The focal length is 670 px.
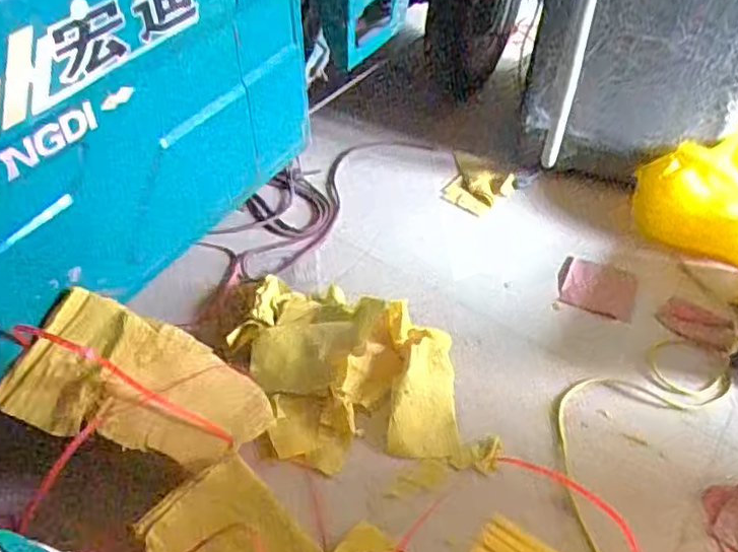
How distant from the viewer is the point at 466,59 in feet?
7.007

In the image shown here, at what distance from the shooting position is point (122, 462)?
98.6 centimetres

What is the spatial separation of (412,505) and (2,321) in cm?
68.8

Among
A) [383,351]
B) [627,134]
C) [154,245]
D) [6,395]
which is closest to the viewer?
[6,395]

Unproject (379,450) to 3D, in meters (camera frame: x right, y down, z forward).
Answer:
(0.018, 0.309, 1.181)

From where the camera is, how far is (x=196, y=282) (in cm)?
147.0

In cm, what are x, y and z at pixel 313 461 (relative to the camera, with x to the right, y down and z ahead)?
(-9.6, 31.9, 114.9)

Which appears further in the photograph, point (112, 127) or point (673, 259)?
point (673, 259)

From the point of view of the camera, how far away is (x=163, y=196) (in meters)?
1.099

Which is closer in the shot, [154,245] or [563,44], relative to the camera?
[154,245]

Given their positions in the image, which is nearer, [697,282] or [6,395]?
[6,395]

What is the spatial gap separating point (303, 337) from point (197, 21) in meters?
0.574

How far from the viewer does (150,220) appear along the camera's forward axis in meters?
1.082

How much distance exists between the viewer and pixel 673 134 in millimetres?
1554

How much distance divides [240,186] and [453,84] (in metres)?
1.192

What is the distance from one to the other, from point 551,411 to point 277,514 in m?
0.565

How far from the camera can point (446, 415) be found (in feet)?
3.928

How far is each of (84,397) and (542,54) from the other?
4.028 ft

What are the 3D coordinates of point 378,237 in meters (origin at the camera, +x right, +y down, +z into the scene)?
(0.023, -0.094, 1.665)

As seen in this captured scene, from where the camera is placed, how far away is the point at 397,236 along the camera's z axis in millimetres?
1676

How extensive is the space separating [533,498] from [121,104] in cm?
87.7

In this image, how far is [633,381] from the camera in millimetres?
1296

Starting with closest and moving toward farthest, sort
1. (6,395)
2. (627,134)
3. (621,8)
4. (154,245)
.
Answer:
1. (6,395)
2. (154,245)
3. (621,8)
4. (627,134)
